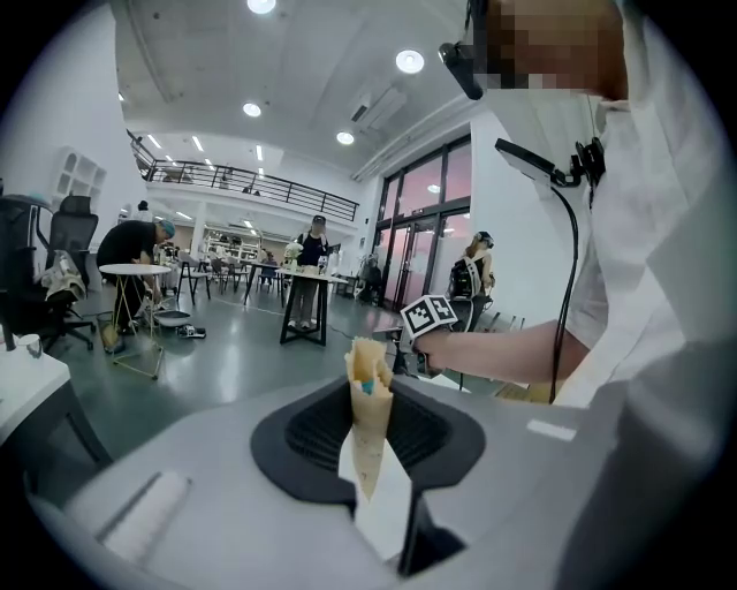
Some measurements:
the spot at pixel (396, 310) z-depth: 4.54 m.
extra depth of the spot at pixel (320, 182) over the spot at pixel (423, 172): 1.54 m.
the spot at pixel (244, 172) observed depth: 4.35 m.
